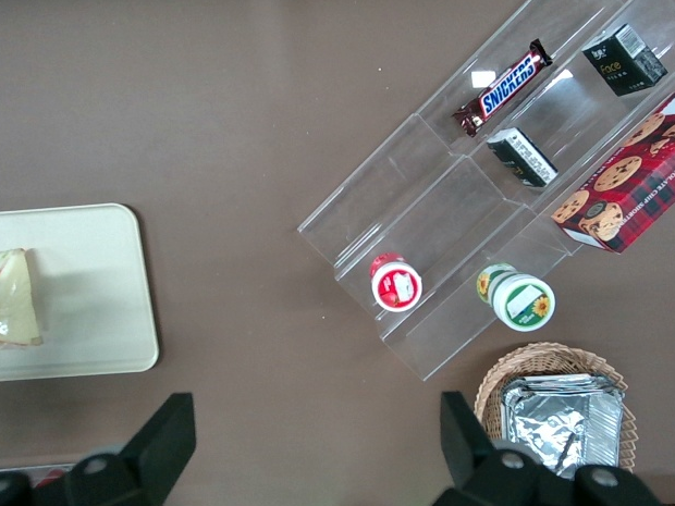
Question: Tell me how far into the scene the point at column 115, row 310 sits, measured from the camera. Measure in meters.
Answer: 0.655 metres

Question: Estimate the real-world distance between the point at column 587, row 118 and the point at column 610, row 296. Measure in meters.
Answer: 0.254 metres

Question: Give me the depth of the point at column 428, row 320. Measure in meters.
Answer: 0.598 metres

Question: For my depth test, please say which of the point at column 587, row 118 and the point at column 338, row 472 is the farther object.
Answer: the point at column 338, row 472

Question: How far is it from the point at column 428, row 320 over to the point at column 334, row 406 (meters)?
Answer: 0.204 metres

Question: I want to know how far the point at column 334, row 406 is from the camera. Measure in meters.
Answer: 0.666 metres

Question: Distance of the point at column 550, row 253 relative to the point at column 338, row 472 (meters)?
Answer: 0.460 metres

